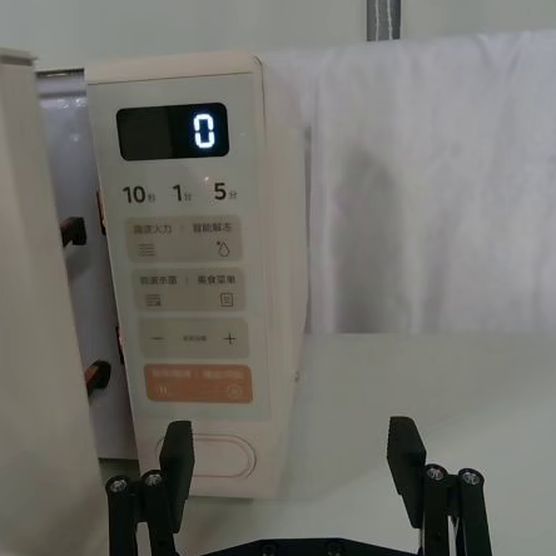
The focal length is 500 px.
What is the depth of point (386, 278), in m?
0.58
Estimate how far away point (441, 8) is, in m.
0.62
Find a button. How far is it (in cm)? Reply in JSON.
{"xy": [208, 455], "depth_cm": 27.4}
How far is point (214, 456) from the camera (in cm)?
27.4
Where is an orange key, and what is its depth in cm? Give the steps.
Pixel: (198, 382)
Edge pixels: (145, 383), (251, 383)
Size in pixels = 251 - 145 = 106 px
Real size ≈ 5.7 cm
Depth = focal length × real size / size in pixels = 500 × 5.7 / 106 = 26.9 cm
